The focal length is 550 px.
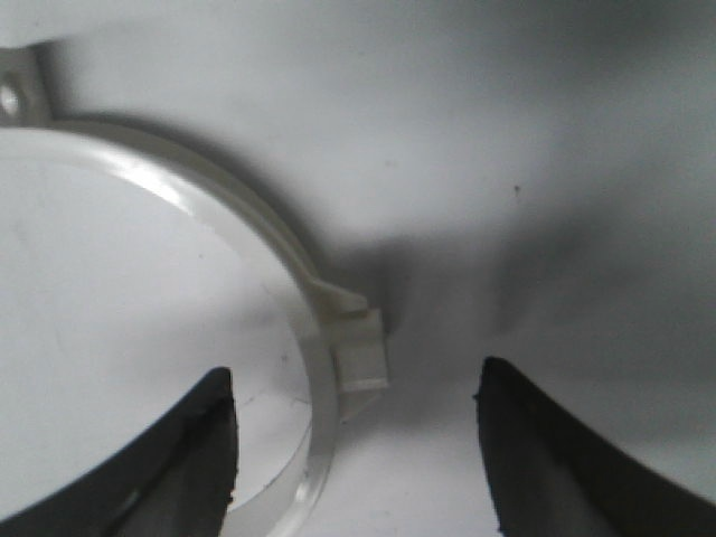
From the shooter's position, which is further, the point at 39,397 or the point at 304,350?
the point at 39,397

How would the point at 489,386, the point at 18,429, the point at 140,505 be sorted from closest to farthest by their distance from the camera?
the point at 140,505
the point at 489,386
the point at 18,429

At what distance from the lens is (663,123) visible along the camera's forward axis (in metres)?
0.127

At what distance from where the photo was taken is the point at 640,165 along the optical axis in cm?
13.0

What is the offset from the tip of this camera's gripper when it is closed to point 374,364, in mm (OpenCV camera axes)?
(2, -6, 14)

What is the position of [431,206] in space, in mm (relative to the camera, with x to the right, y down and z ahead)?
(19, -12, 133)

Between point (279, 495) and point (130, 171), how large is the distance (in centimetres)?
9.1

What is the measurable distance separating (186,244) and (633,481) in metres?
0.107

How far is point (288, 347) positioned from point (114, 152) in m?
0.063

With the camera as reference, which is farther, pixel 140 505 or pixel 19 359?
pixel 19 359

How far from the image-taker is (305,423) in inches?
5.93

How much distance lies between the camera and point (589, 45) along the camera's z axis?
122 mm

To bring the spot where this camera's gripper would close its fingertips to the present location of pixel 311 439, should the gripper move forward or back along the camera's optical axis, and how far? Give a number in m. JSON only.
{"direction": "forward", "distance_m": 0.018}

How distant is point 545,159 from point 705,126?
0.036m

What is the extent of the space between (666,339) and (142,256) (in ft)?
0.440

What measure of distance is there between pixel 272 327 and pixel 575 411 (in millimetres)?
84

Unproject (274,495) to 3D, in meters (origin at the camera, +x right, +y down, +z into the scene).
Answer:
(-0.022, 0.065, 0.150)

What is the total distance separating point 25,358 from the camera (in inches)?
5.77

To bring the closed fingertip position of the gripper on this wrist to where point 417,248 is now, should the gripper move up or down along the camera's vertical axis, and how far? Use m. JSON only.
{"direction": "up", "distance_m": 0.034}

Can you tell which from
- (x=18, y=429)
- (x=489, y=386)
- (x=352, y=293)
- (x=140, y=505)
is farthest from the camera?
(x=18, y=429)

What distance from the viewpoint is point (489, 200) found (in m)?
0.132

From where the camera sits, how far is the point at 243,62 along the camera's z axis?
0.125 metres

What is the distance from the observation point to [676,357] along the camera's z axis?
14.3 cm

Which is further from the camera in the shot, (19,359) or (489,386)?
(19,359)

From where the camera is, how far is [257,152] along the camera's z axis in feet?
0.428

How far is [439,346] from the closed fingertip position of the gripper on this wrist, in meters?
0.034

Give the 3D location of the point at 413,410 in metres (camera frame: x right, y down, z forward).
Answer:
(0.016, 0.042, 0.149)
